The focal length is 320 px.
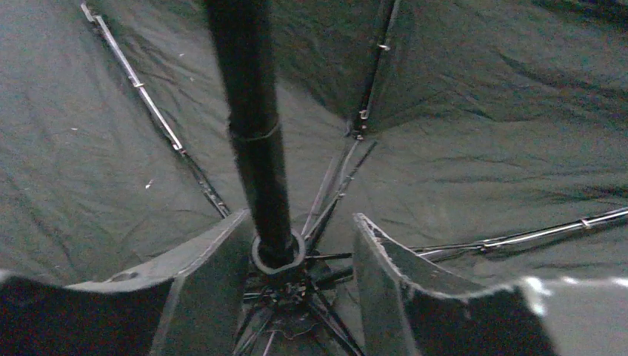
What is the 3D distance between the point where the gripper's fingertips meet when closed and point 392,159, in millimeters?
219

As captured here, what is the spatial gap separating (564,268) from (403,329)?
1.042ft

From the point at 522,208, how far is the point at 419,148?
0.115 m

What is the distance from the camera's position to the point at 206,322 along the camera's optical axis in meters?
0.087

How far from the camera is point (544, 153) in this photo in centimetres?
31.1

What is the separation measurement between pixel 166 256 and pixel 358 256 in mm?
65

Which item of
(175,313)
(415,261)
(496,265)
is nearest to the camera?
(175,313)

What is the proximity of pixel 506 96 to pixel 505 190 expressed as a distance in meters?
0.095

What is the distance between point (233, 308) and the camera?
0.372 ft

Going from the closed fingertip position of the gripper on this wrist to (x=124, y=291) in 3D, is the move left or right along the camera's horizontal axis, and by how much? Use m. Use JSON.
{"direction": "left", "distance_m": 0.025}

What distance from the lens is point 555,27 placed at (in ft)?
1.019

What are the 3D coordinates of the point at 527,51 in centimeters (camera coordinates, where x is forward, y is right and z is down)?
(31.4, 21.3, -12.9)

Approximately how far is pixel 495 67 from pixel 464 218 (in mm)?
156

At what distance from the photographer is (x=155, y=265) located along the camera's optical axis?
8.4 centimetres

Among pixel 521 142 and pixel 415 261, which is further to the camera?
pixel 521 142

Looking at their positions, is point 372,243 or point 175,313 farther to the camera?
point 372,243

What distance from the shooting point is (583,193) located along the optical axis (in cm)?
29.6

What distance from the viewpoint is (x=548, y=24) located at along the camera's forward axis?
312mm

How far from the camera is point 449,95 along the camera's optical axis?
336 millimetres

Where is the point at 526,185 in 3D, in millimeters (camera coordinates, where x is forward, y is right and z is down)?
(313, 212, 3)

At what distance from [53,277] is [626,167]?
1.682ft

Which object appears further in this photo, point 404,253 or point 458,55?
point 458,55

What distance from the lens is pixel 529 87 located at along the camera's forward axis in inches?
12.48

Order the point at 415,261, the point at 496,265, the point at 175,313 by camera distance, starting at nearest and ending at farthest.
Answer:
the point at 175,313, the point at 415,261, the point at 496,265

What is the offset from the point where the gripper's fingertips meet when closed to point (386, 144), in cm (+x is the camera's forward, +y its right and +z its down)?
(20.1, 8.7, -5.8)

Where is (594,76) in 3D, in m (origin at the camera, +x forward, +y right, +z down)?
(0.302, 0.269, -0.101)

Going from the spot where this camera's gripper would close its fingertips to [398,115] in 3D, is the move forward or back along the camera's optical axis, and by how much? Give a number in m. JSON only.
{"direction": "forward", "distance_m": 0.199}
